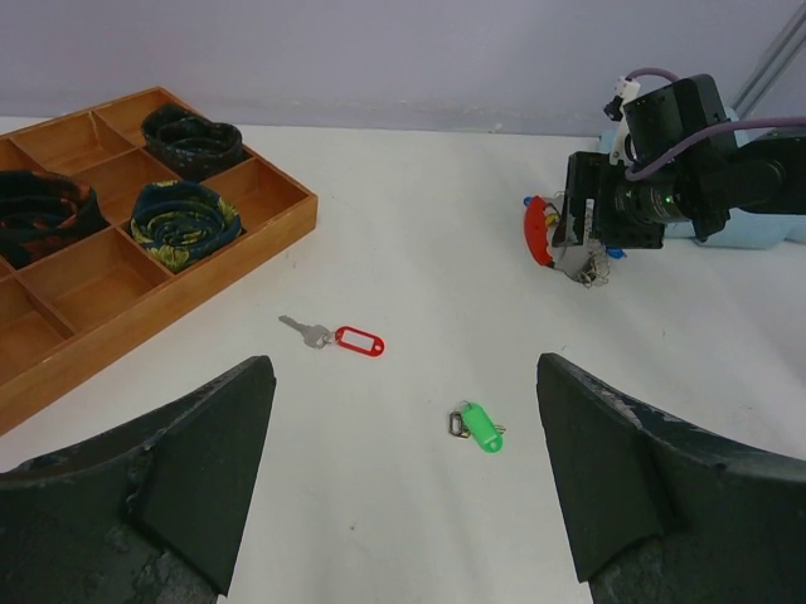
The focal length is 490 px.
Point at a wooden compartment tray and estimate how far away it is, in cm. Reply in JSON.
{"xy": [88, 302], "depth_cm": 41.4}
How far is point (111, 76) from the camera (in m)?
0.570
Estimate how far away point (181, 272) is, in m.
0.416
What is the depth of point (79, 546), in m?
0.061
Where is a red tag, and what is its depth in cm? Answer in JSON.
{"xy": [350, 339], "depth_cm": 46.6}
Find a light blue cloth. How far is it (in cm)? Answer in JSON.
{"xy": [748, 232], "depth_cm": 67.1}
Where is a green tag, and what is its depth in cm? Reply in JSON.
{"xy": [476, 420], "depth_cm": 43.5}
